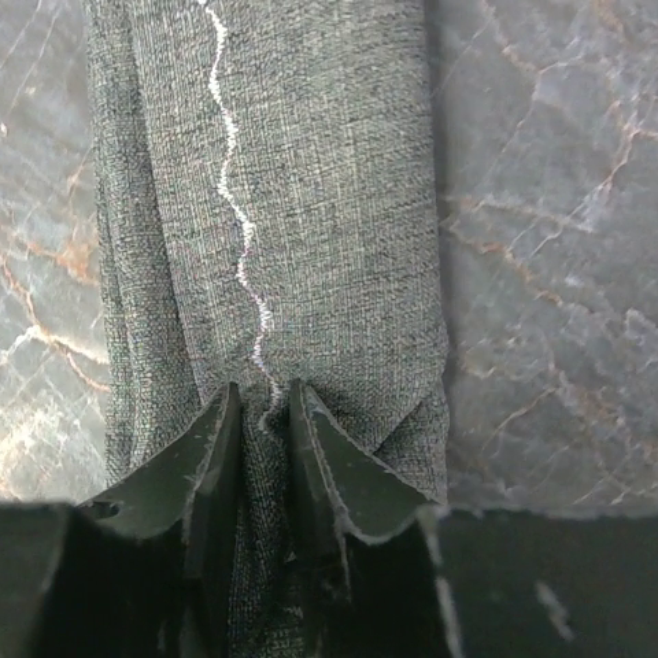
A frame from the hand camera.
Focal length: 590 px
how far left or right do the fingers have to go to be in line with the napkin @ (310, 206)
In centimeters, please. Maybe 1.1 cm to the right.
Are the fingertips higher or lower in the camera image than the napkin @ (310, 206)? In the camera image, the fingertips appear lower than the napkin @ (310, 206).
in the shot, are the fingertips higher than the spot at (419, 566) Yes.
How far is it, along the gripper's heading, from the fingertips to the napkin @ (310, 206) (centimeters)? That'd be 3.1 cm.
